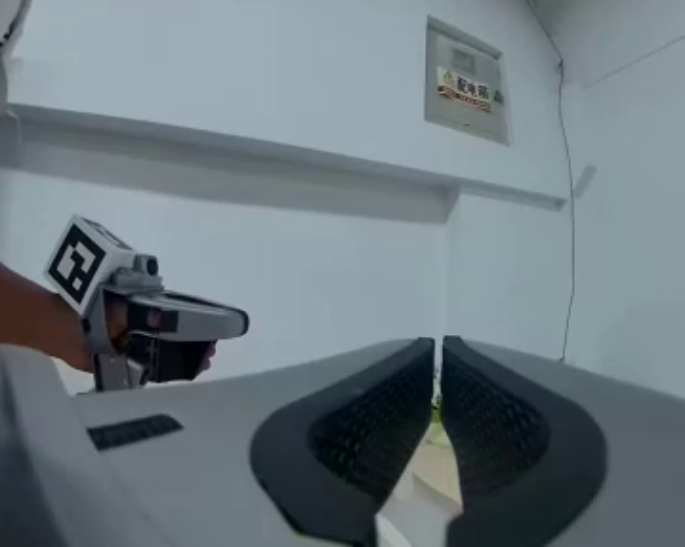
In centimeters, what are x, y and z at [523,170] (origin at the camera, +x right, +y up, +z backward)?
(75.9, 42.4, -100.2)

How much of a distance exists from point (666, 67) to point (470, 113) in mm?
966

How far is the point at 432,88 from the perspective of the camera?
92.3 centimetres

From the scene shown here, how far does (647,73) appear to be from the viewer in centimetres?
57.4

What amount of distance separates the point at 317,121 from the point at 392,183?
0.340m

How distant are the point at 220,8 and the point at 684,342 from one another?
206.5cm

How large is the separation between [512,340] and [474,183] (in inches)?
25.80

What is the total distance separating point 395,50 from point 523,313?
3.877 ft

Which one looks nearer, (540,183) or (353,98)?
(353,98)

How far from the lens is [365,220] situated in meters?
0.957

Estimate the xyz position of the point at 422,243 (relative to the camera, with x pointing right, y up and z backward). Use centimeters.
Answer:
(28.2, 10.5, -101.0)

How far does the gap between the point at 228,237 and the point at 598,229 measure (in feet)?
4.972

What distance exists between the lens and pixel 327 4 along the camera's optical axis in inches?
30.71

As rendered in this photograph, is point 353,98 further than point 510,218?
No

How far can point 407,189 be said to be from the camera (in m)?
0.989

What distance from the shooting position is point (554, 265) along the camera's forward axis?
1099 mm

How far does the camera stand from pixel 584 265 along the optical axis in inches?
42.49

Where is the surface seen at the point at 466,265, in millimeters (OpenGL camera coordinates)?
(442, 15, -988)

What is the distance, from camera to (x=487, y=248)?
100.9cm

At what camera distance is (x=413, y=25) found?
0.862 m
